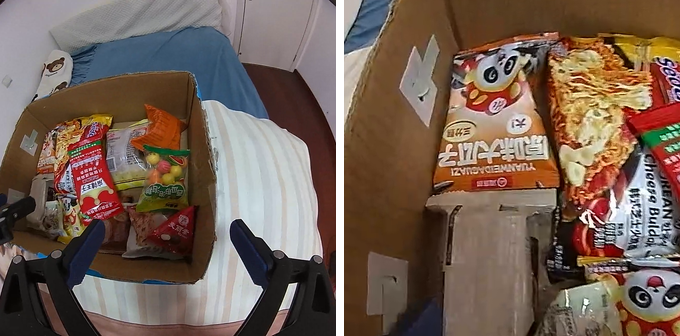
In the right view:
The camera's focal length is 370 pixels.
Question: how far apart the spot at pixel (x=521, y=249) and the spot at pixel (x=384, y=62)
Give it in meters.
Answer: about 0.129 m

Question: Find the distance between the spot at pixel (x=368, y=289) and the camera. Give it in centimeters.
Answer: about 16.3 cm

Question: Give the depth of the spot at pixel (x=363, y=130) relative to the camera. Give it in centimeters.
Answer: about 16.9 cm

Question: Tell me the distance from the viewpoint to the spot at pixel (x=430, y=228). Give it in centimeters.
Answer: about 23.4 cm

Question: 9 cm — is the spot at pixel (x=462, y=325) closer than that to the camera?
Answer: no

